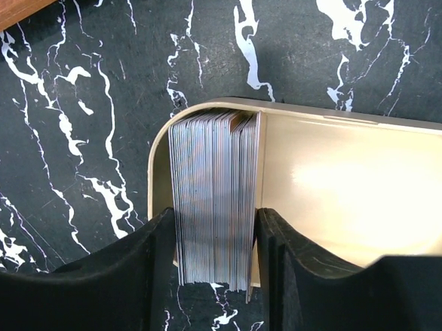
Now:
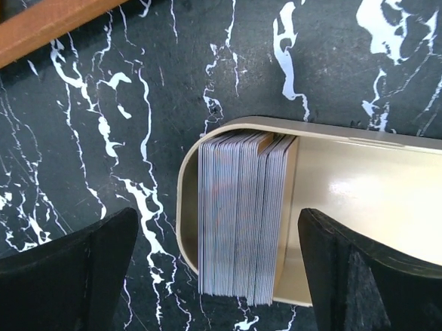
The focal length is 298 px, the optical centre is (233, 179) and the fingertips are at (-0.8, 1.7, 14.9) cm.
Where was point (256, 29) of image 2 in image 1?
[216, 17]
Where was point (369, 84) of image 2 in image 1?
[333, 71]
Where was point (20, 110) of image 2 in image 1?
out of view
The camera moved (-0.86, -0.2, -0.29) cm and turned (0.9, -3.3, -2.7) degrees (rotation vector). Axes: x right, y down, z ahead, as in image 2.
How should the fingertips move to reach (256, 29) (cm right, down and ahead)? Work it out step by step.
In image 1: (216, 17)
Lens distortion: small
Without the rotation = (216, 17) rotated by (-0.9, 3.3, 2.7) degrees = (241, 23)
Shift in x = 241 - 256 = -15 px
Pixels from centre = 241 - 233 = 8 px
Depth = (focal length * move right - pixels from centre * move ahead) / shift = (298 * (-0.86) - 8 * (-0.29)) / (-15) = (-256.28 - (-2.32)) / (-15) = -253.96 / (-15) = 16.9 cm
Right of the camera = (x - centre x) * depth / focal length = (256 - 233) * 16.9 / 298 = 1.3 cm
Down from the camera = (y - centre y) * depth / focal length = (29 - 179) * 16.9 / 298 = -8.5 cm
From the fingertips = (right, down, depth) - fingertips = (1.3, -8.5, 16.9) - (-0.8, 1.7, 14.9) = (2.1, -10.2, 2.0) cm
Between the fingers? no
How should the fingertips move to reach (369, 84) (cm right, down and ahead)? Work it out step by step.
In image 1: (333, 71)
Lens distortion: small, but there's too little parallax to triangulate reliably
Depth by eye: about 16.8 cm
Right of the camera = (x - centre x) * depth / focal length = (369 - 233) * 16.8 / 298 = 7.7 cm
Down from the camera = (y - centre y) * depth / focal length = (84 - 179) * 16.8 / 298 = -5.4 cm
From the fingertips = (right, down, depth) - fingertips = (7.7, -5.4, 16.8) - (-0.8, 1.7, 14.9) = (8.5, -7.1, 1.9) cm
Between the fingers? no
